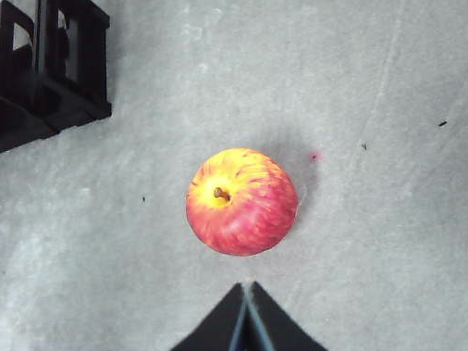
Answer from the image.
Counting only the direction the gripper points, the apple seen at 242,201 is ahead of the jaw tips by 14 cm.
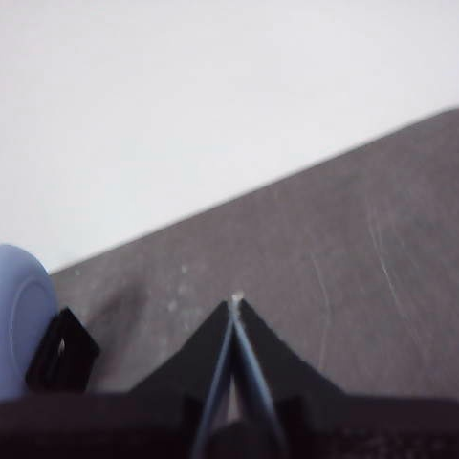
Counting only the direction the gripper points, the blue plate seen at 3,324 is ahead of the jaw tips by 23 cm.
